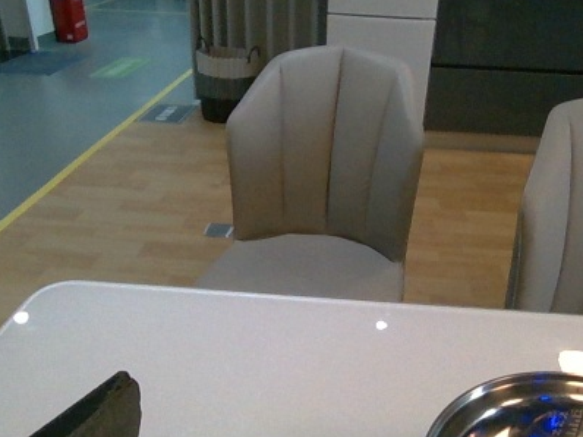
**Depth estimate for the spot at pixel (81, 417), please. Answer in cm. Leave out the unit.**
8.4

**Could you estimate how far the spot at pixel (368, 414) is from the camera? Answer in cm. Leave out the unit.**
58.5

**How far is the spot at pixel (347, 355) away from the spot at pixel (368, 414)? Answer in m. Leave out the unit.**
0.096

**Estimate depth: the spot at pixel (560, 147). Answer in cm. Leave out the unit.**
106.1

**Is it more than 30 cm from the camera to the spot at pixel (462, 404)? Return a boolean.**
true

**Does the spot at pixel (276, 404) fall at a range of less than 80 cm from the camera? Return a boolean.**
true

